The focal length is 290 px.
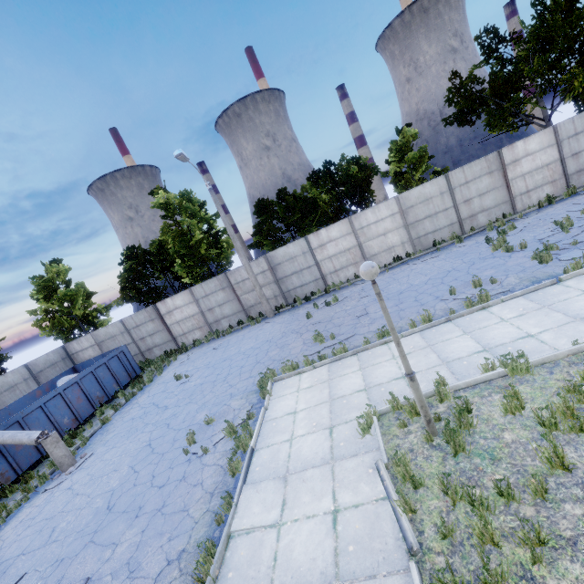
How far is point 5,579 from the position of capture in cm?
664

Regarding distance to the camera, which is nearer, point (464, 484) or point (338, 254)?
point (464, 484)

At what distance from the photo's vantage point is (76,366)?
63.2 ft

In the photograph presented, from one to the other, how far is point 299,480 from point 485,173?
1836 cm

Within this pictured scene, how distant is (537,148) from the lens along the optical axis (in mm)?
15969

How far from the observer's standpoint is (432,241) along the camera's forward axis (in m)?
17.7

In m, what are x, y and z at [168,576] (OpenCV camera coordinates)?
(-2.12, 4.88, 5.01)

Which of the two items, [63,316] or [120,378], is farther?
[63,316]

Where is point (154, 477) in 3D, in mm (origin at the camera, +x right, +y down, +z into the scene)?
(-3695, 4996, 7855)

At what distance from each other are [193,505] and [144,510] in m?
1.51

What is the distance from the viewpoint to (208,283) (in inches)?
780

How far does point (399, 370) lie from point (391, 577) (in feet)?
15.0

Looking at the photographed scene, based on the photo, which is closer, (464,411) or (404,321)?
(464,411)

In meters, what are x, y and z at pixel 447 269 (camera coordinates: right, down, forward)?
(7.00, -1.01, 13.14)

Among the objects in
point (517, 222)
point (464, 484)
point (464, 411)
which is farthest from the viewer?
point (517, 222)

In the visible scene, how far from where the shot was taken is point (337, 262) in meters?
18.6

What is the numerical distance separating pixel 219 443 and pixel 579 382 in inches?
317

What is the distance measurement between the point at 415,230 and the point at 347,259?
438 cm

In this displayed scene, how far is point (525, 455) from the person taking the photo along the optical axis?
437 cm

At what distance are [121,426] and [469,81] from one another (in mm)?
27301

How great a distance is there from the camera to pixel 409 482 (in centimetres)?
455

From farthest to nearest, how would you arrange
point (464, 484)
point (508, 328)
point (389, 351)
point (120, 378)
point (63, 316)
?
point (63, 316) → point (120, 378) → point (389, 351) → point (508, 328) → point (464, 484)

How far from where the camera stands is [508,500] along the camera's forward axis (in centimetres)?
388
